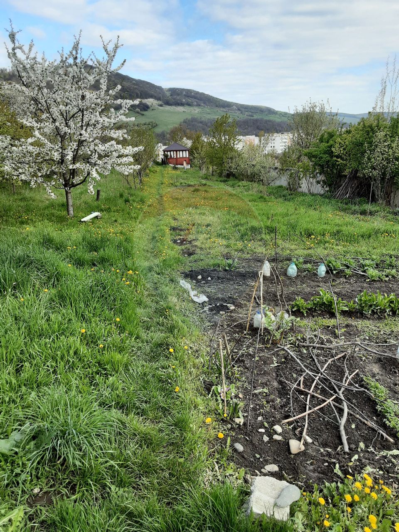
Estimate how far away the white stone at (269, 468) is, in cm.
230.1
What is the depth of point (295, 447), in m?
2.461
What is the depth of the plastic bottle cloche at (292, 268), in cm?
589.8
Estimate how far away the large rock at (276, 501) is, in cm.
193.9
